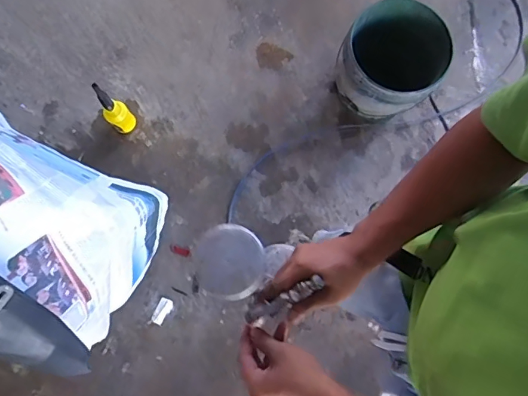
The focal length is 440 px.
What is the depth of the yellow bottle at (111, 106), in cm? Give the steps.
Opposite edges: (91, 86), (136, 123)
Real span ≈ 18.7 cm
Apparent span = √((136 − 91)² + (123 − 86)²) = 58 px
Distance from the camera = focal length × real span / apparent span = 440 × 18.7 / 58 = 141.9 cm
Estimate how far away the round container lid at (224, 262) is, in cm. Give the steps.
Opposite edges: (229, 223), (229, 301)
Real span ≈ 8.4 cm
Apparent span = 301 − 223 = 78 px
Distance from the camera = focal length × real span / apparent span = 440 × 8.4 / 78 = 47.4 cm
